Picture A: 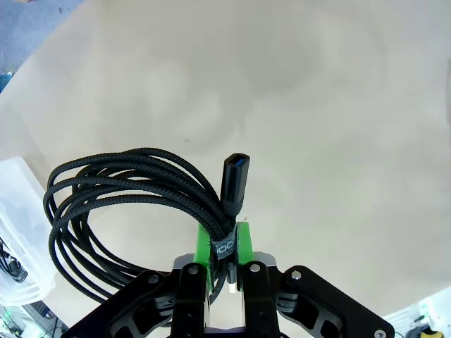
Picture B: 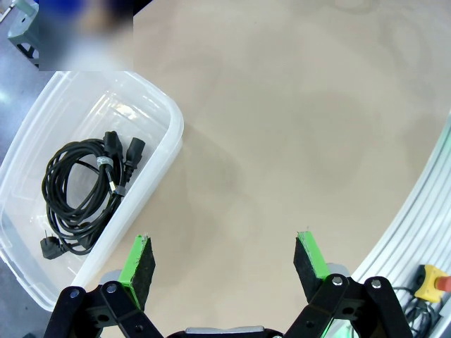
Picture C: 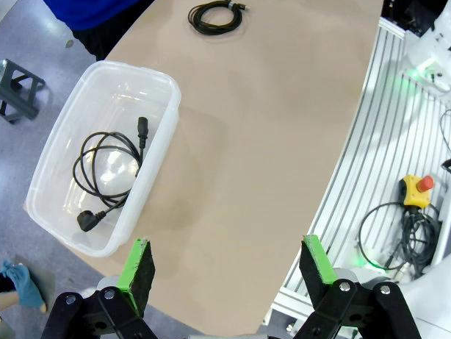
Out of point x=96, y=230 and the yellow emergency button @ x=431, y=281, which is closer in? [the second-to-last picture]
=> Point x=96, y=230.
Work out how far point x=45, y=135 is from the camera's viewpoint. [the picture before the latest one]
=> 12.8 inches.
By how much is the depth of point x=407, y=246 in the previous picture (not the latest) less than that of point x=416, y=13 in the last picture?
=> 37.6 inches.
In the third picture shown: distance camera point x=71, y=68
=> 64.5 inches.
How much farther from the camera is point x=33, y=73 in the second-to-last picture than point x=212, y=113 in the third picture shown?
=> 35.0 inches.
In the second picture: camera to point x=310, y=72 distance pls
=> 15.0 inches.
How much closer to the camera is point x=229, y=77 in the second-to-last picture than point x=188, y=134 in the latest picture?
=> 5.7 inches.
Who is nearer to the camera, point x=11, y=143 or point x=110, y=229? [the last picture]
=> Point x=110, y=229.
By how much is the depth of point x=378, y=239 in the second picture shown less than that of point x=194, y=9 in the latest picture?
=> 10.6 inches.
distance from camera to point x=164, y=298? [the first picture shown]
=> 3.7 inches.
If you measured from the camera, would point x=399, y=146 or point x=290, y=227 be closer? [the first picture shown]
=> Point x=399, y=146.
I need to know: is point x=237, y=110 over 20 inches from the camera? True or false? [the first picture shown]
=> False.
